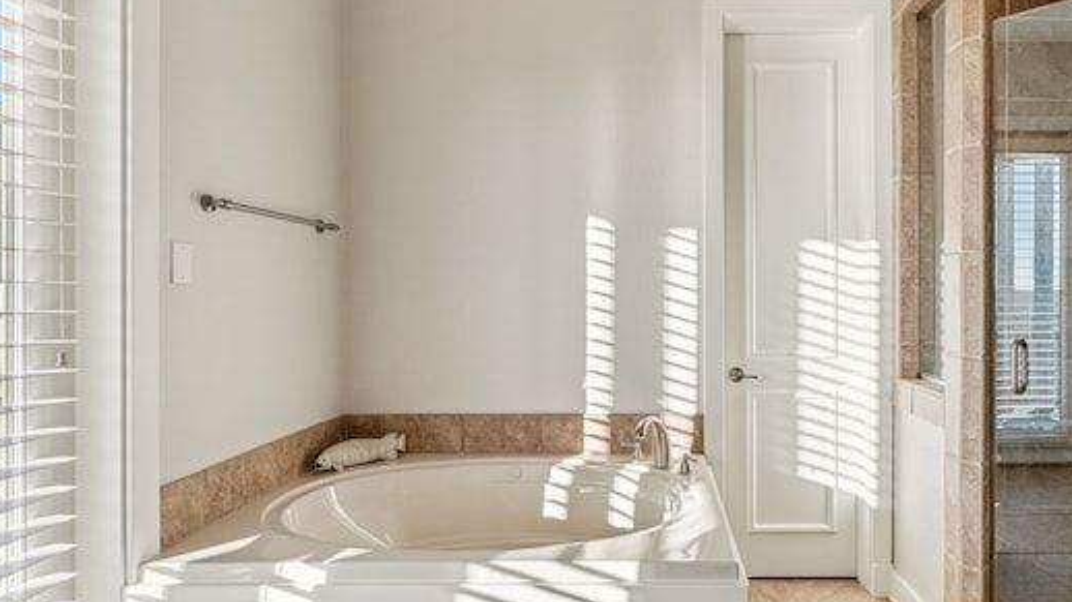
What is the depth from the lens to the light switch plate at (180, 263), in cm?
183.1
